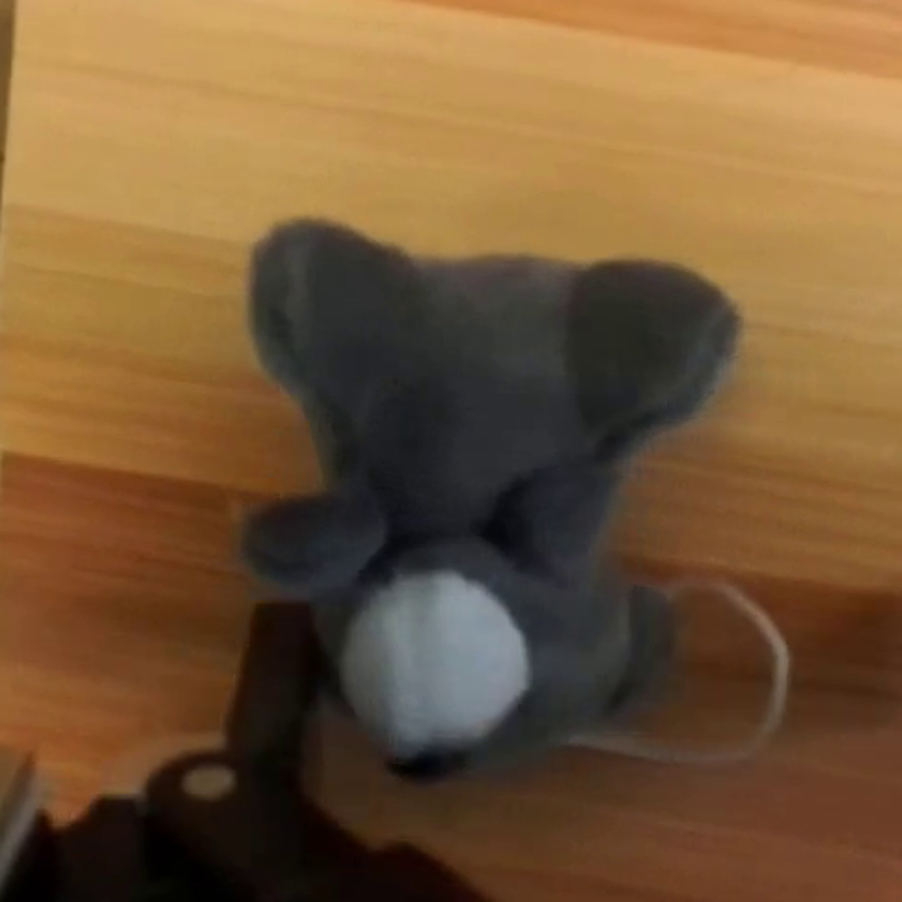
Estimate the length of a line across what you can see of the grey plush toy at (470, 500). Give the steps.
True span ≈ 5.7 cm
Endpoints: (437, 775), (500, 255)
Apparent span = √((500 - 437)² + (775 - 255)²) = 524 px
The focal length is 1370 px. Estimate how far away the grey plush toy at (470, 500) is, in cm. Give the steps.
Depth = focal length · true span / apparent span = 1370 · 5.7 / 524 = 14.9 cm
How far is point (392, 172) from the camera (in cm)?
15.9
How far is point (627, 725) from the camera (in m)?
0.174
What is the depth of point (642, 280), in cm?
14.4
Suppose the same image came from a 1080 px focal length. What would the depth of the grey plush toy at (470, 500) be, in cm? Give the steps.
Depth = focal length · true span / apparent span = 1080 · 5.7 / 524 = 11.7 cm
